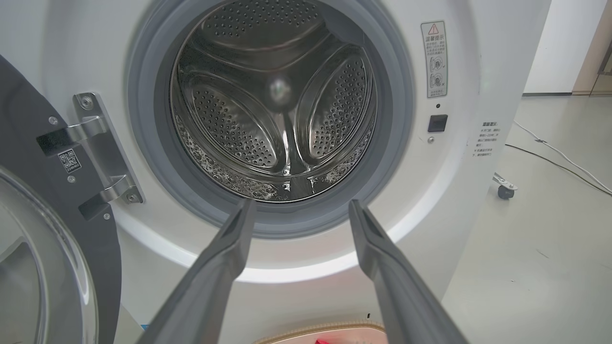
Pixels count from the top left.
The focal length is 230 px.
distance camera the point at (416, 122)
Tell me briefly. -> Approximately 0.284 m.
How far away from the viewer does the point at (82, 14) sit? Tell me briefly. -> 0.200 m.
In this picture, how far from the camera is the point at (486, 40)? Tell me briefly. -> Around 0.227 m.
in the picture how much farther away the point at (506, 189) is than the point at (497, 133)
Tell me briefly. -> By about 0.643 m.
depth from camera for the point at (386, 67)
Tell me briefly. -> 0.245 m, roughly.
Estimate the real-world distance between the point at (506, 189) and the point at (486, 40). Answer in a sentence. -> I'd say 0.957 m.
